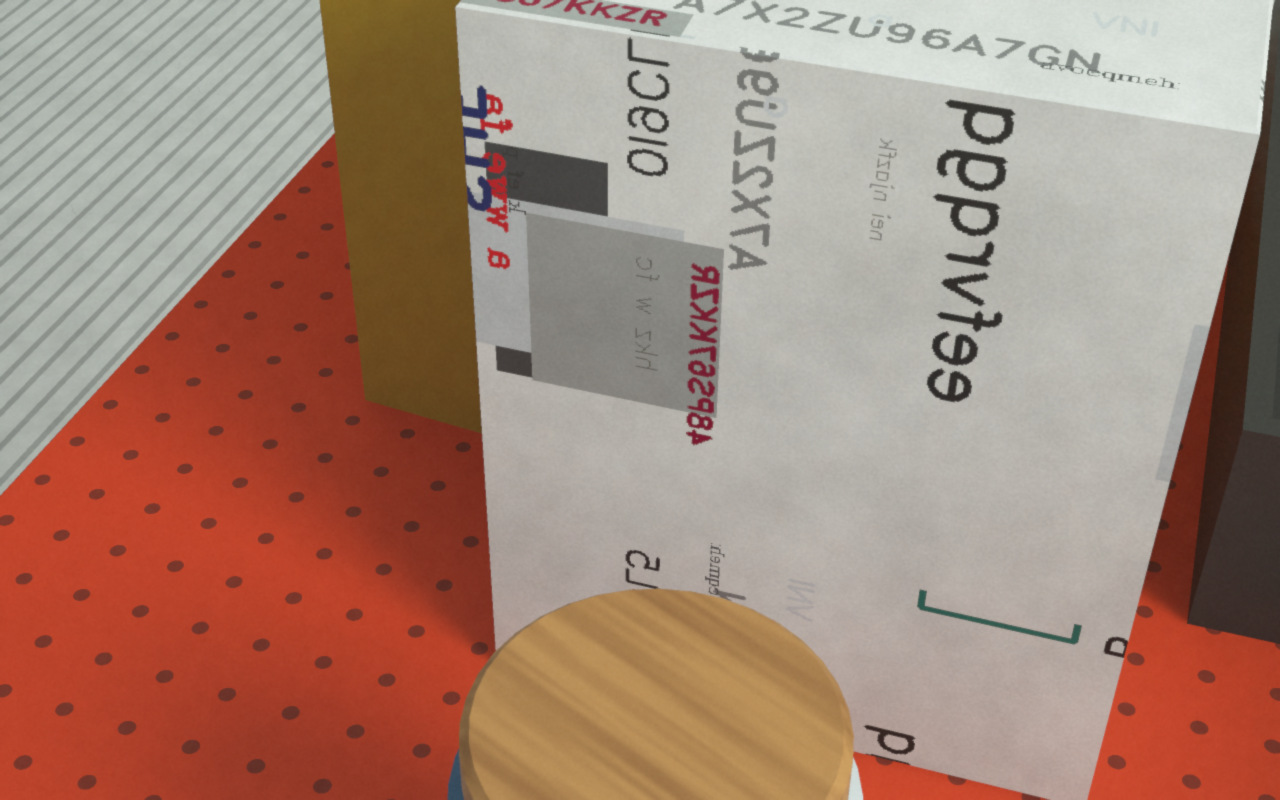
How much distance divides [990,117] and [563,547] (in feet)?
0.575

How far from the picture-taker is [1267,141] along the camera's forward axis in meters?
0.608

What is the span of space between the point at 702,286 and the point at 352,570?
0.186 m

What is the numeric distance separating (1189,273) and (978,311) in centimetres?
4.5

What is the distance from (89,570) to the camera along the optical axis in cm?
54.8

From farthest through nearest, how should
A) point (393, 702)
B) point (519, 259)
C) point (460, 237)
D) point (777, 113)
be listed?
point (460, 237) > point (393, 702) > point (519, 259) > point (777, 113)

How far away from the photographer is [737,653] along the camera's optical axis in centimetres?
35.4

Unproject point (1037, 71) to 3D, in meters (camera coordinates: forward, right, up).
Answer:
(0.367, 0.080, 0.066)

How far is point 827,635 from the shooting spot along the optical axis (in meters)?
0.471

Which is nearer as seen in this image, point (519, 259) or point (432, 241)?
point (519, 259)

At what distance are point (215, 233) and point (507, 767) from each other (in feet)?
6.629

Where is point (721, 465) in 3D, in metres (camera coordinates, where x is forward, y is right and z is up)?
(0.446, 0.020, -0.016)

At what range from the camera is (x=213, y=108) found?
250.3 centimetres

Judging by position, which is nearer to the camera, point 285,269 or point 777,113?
point 777,113

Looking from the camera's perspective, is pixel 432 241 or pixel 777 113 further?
pixel 432 241

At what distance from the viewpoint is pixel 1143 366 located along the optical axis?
1.282ft

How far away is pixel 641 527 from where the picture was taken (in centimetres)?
46.7

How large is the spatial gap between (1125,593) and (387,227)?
25.2cm

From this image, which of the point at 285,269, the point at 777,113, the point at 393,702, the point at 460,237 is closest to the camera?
the point at 777,113

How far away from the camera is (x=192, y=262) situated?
87.42 inches

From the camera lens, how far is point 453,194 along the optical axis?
541 mm

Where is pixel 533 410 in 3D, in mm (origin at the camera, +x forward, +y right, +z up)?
(454, -27, -3)

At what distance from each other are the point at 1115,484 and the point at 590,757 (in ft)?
0.486
